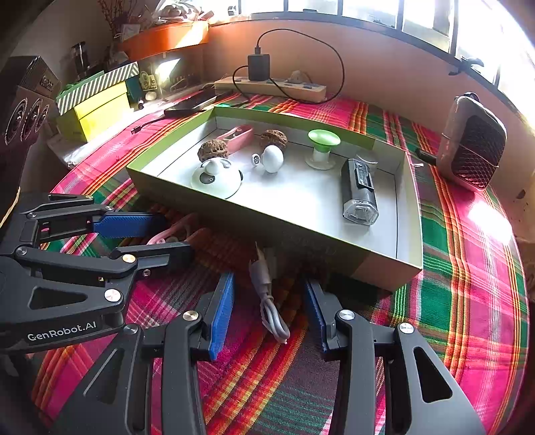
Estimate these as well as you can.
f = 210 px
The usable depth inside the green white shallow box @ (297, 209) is 35 mm.
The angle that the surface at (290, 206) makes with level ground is 1°.
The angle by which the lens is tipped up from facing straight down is 41°.
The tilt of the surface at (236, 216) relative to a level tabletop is 88°.
